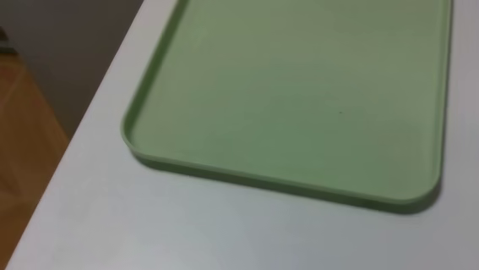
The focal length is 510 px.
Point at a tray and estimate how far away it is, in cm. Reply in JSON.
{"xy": [307, 96], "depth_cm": 45.6}
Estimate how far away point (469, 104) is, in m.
0.450
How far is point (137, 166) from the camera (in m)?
0.422
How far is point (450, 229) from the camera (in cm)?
38.8
